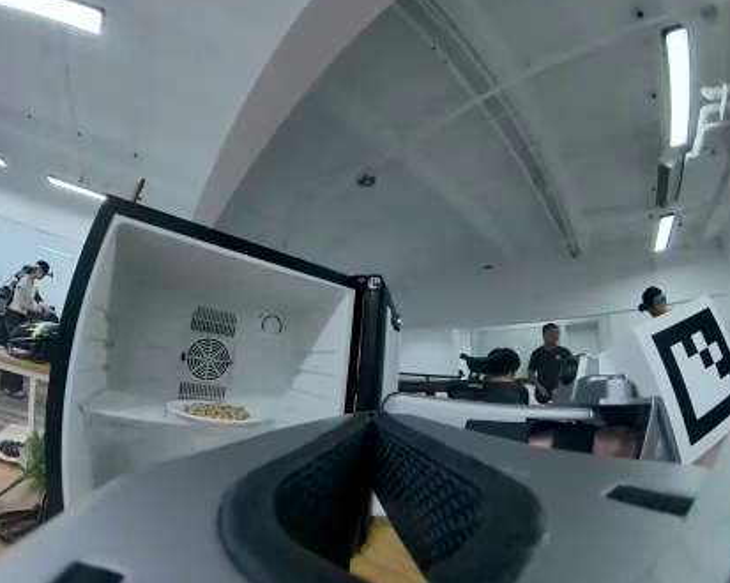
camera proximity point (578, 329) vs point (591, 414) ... point (591, 414)
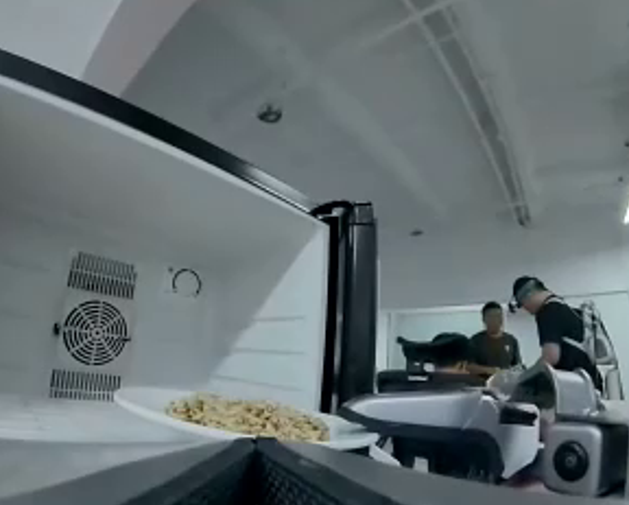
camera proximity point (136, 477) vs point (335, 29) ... point (136, 477)
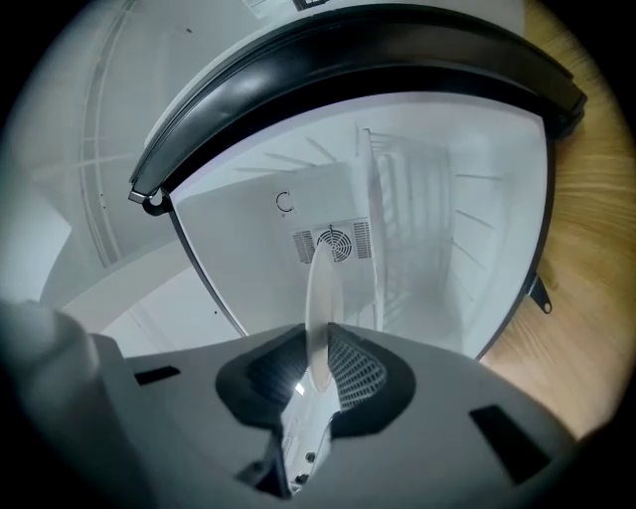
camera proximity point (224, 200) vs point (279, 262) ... point (224, 200)
